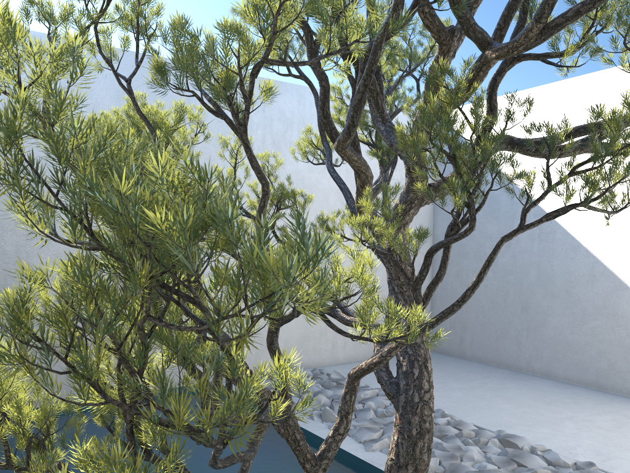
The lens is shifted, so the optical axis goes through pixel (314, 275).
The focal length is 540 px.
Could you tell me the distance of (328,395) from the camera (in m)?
4.47

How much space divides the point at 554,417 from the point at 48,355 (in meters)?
4.06

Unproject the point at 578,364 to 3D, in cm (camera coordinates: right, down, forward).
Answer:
(237, 80, 490)

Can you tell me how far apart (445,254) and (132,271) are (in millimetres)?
1143

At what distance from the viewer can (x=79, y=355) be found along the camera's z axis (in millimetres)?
604

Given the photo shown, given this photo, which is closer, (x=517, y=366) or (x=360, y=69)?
(x=360, y=69)

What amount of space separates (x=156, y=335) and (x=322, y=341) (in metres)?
4.87

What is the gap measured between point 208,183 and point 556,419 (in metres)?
4.00

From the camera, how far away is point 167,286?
0.66 m

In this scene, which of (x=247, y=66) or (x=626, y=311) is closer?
(x=247, y=66)

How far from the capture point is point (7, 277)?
3.92 meters

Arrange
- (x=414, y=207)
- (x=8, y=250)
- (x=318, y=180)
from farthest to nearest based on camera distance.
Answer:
(x=318, y=180) > (x=8, y=250) > (x=414, y=207)

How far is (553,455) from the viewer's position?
3.17 m

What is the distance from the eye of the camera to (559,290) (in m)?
5.03

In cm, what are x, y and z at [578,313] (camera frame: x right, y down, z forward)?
(236, 34, 489)

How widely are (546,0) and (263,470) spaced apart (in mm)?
2701

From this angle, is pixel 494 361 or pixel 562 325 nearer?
pixel 562 325

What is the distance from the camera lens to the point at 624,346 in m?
4.56

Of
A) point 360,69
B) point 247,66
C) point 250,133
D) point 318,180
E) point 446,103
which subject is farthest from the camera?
point 318,180

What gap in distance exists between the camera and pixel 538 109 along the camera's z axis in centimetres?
516

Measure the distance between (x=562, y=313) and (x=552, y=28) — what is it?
13.9ft

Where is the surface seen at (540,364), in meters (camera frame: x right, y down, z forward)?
(2.16, 0.84, 5.21)

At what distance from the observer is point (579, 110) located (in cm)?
482
